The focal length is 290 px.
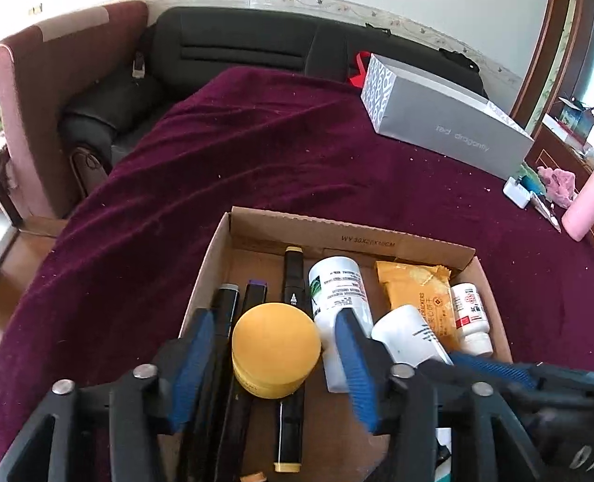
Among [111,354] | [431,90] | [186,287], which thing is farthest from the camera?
[431,90]

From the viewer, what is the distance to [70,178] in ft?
3.125

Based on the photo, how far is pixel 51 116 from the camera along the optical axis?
717 millimetres

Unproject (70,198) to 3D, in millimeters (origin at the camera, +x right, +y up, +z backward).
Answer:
(-998, 194, -974)

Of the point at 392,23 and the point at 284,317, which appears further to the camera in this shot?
the point at 392,23

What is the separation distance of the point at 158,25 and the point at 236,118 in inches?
51.50

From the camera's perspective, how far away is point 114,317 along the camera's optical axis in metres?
0.147

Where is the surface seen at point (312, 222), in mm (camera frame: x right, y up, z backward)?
(10, 12, -188)

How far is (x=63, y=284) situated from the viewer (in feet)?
0.460

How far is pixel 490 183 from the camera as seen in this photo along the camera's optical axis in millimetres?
389

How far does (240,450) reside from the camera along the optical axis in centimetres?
10.7

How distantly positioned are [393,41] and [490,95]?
79.2cm

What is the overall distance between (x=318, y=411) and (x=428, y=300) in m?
0.098

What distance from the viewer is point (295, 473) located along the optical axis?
0.113m

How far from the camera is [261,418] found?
0.129 meters

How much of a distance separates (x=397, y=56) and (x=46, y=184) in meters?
1.696

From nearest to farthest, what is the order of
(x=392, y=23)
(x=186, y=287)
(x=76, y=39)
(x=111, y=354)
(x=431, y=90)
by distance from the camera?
1. (x=111, y=354)
2. (x=186, y=287)
3. (x=431, y=90)
4. (x=76, y=39)
5. (x=392, y=23)

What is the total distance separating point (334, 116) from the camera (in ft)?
1.297

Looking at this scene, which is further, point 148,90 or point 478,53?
point 478,53

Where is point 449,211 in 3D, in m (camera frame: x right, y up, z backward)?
(0.180, 0.035, -0.303)

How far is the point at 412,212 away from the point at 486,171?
0.257 meters

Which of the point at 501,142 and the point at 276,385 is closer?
the point at 276,385

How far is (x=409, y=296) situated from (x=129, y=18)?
64.09 inches
